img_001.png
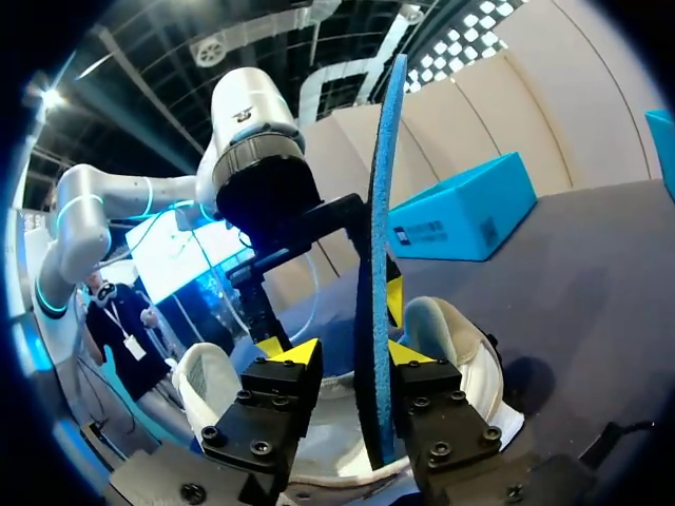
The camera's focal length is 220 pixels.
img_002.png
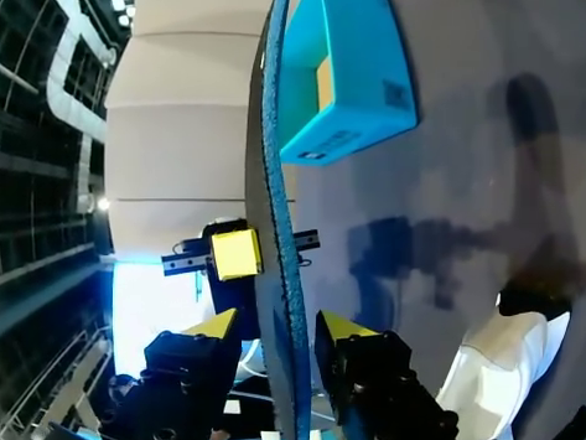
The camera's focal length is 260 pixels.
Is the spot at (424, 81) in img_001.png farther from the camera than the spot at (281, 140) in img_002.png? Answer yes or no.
Yes.
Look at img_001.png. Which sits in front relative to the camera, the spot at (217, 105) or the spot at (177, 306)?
The spot at (217, 105).
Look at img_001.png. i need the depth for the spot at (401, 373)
Approx. 7.8 cm.
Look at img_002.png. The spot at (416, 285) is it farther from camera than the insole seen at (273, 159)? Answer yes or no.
Yes.
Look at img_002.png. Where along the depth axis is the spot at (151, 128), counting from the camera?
Approx. 151.4 cm.
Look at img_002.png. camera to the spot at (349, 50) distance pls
Approx. 29.8 cm.
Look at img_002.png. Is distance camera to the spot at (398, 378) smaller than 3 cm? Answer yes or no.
No.
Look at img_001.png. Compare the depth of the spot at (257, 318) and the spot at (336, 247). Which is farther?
The spot at (336, 247).
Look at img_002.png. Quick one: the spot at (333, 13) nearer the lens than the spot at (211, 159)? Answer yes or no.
Yes.
